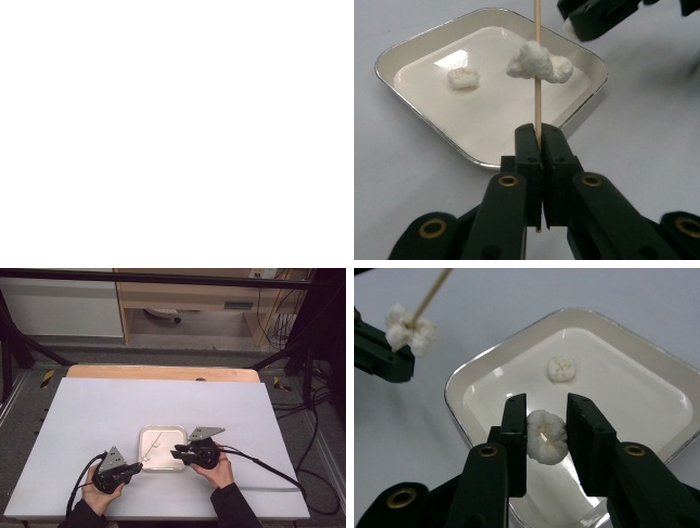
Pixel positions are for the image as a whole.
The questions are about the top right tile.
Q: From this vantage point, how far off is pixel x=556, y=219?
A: 7.0 centimetres
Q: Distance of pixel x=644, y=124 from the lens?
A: 19.6 centimetres
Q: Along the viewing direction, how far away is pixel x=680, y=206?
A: 15.6 centimetres
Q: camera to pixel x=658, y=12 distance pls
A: 32.8 centimetres
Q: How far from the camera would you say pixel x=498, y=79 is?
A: 20.3 centimetres
